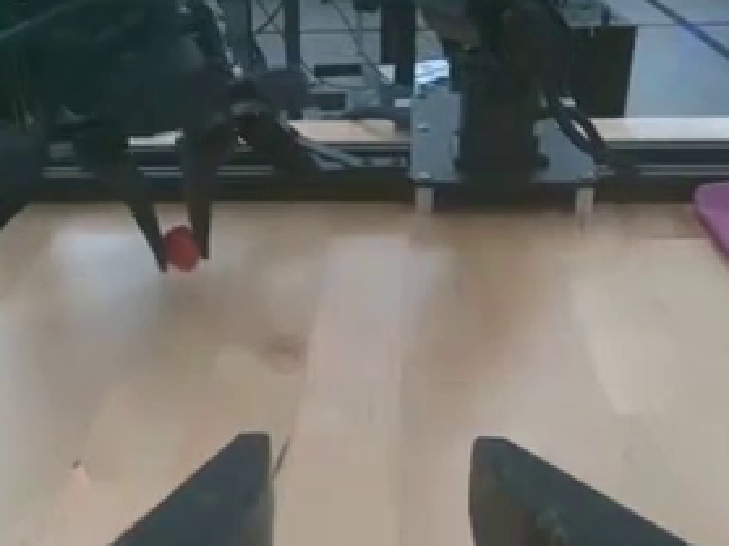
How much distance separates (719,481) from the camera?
347 mm

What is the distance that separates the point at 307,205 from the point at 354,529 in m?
0.32

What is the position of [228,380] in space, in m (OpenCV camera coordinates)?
(-0.067, 0.053, 0.412)

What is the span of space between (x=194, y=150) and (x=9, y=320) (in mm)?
146

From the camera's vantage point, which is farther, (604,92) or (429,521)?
(604,92)

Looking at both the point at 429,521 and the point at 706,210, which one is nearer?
the point at 429,521

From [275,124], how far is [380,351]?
0.755ft

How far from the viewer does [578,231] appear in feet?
1.84

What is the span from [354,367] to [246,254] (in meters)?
0.15

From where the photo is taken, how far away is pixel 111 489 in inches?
13.39

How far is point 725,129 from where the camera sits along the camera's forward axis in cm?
67.8

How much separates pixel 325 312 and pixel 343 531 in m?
0.17

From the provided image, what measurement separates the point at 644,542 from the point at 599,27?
2428mm

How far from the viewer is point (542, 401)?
396 mm

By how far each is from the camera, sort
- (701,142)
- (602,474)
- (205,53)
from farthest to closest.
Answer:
1. (701,142)
2. (205,53)
3. (602,474)

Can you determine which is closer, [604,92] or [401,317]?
[401,317]

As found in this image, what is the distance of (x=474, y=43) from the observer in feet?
1.85

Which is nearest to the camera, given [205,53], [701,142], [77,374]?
[77,374]

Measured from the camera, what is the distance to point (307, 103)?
656 millimetres

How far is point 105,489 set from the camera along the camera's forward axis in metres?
0.34

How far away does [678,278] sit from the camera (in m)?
0.50

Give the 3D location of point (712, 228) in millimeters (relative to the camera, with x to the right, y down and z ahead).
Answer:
(216, -26, 551)

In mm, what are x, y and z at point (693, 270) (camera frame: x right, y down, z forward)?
(190, 0, 511)
